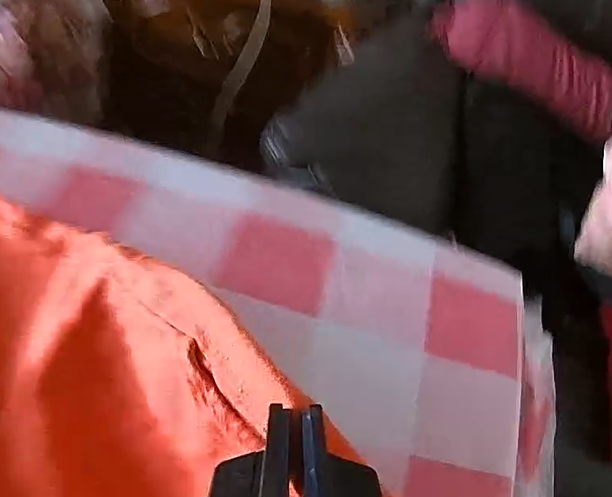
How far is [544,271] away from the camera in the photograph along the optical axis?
500mm

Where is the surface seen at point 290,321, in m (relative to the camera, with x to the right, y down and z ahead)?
(-0.007, 0.034, 0.233)

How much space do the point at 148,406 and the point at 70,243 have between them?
3.67 inches

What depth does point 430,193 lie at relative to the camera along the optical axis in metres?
0.49

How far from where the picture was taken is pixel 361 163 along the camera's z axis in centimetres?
48.3

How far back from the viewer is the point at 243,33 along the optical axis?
831 mm

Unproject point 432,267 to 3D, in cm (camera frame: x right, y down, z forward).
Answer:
(7.1, 1.0, 27.5)

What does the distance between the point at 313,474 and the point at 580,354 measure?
1.722 feet

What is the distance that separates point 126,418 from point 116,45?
0.93m

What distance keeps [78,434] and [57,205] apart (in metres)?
0.13

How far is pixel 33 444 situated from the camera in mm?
167

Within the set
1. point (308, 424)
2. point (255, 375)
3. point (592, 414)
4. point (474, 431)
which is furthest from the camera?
point (592, 414)

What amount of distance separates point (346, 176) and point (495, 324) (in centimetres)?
25.1

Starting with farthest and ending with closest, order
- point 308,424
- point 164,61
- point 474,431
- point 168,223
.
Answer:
point 164,61, point 168,223, point 474,431, point 308,424

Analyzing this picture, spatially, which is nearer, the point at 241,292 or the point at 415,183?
the point at 241,292

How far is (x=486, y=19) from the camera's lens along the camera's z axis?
0.62 m

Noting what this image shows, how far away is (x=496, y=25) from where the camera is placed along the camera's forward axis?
0.61 metres

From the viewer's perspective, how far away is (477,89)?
617 mm

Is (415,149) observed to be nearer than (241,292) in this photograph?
No

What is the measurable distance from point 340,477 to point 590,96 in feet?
2.20

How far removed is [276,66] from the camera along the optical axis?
2.805ft

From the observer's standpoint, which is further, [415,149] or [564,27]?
[564,27]

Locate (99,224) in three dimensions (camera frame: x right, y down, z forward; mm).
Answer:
(-108, -14, 248)
